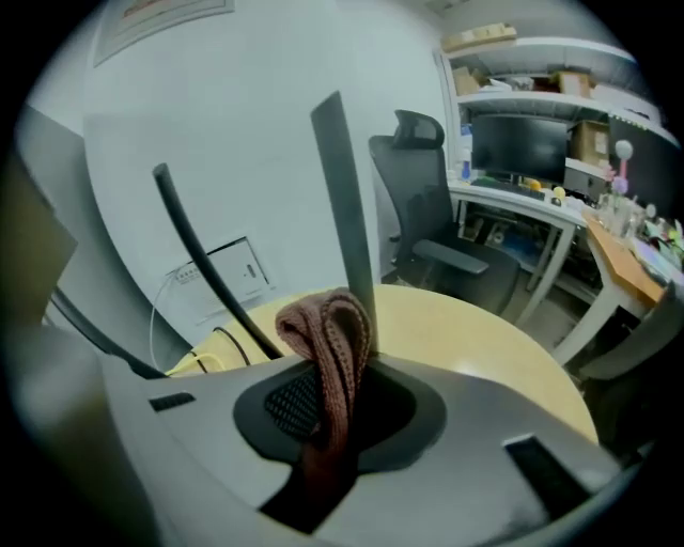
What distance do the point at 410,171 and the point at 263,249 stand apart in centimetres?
67.8

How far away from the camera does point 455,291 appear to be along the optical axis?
51.1cm

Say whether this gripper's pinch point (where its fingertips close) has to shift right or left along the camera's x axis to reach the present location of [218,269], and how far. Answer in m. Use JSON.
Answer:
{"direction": "left", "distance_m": 0.359}

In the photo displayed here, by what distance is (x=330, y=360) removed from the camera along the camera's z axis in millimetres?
80

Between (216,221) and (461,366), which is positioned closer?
(461,366)

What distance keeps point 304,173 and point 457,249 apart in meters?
0.780

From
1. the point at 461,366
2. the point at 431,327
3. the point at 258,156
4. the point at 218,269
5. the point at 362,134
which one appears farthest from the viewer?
the point at 362,134

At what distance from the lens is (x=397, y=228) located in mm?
1037

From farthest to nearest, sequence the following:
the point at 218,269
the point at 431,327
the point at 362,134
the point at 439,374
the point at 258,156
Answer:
the point at 362,134 → the point at 218,269 → the point at 258,156 → the point at 431,327 → the point at 439,374

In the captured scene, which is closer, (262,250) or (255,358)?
(255,358)

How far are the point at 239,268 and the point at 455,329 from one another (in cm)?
52.6

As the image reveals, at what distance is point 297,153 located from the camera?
0.406 metres

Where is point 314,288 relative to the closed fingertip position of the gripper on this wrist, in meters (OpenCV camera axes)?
(-0.106, 0.022, 0.530)

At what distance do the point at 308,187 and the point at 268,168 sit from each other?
133 millimetres

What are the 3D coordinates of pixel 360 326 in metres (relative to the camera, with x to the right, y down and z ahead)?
(0.010, 0.031, 0.086)

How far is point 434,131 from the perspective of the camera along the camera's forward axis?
0.552m

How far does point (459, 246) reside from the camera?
0.738m

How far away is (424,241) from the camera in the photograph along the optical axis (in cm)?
51.3

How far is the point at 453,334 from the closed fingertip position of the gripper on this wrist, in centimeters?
15.9

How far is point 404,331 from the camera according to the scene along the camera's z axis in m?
0.192

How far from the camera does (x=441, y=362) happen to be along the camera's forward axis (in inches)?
5.78

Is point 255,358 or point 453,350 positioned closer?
point 453,350

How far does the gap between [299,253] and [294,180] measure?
0.241 meters

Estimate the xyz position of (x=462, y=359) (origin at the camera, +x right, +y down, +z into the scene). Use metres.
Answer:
(0.133, 0.100, 0.142)

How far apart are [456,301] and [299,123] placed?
58.5 centimetres

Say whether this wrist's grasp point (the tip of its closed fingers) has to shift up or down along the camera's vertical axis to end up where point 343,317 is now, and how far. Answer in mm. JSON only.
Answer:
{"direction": "up", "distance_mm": 27}

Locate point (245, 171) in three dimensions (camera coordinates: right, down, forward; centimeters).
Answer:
(-26.6, -27.0, 35.8)
